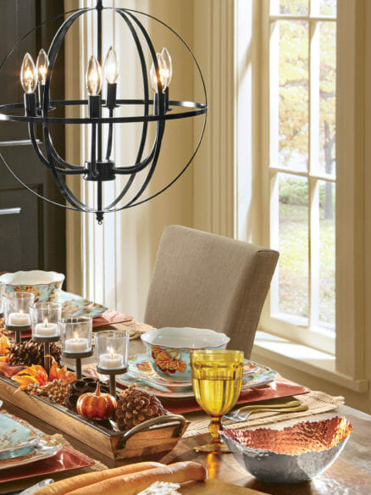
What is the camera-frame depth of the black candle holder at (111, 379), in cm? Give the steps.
Edge pixels: (96, 369), (127, 369)
Real span across the line of sight ≈ 5.5 cm
Span in the image = 127 - 96 = 31 px
Focal length ≈ 2050 px
Distance from the camera = focal length × real span / span in the image = 2050 × 5.5 / 31 = 363.7 cm
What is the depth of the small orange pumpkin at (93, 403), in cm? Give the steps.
Edge pixels: (83, 393), (109, 419)
Real span across the line of sight ≈ 6.4 cm
Span in the image = √((109 - 83)² + (419 - 393)²) = 37 px
Distance from the camera = focal length × real span / span in the image = 2050 × 6.4 / 37 = 354.6 cm
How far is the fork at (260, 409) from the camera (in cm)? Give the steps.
Edge pixels: (224, 417), (304, 403)
Real span across the line of sight ≈ 14.6 cm
Span in the image = √((304 - 224)² + (417 - 403)²) = 81 px
Distance from the camera = focal length × real span / span in the image = 2050 × 14.6 / 81 = 369.5 cm
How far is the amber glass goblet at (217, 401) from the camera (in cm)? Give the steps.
Edge pixels: (217, 349), (217, 453)
Real span across the line of sight ≈ 17.6 cm
Span in the image = 453 - 349 = 104 px
Distance from the camera = focal length × real span / span in the image = 2050 × 17.6 / 104 = 346.9 cm
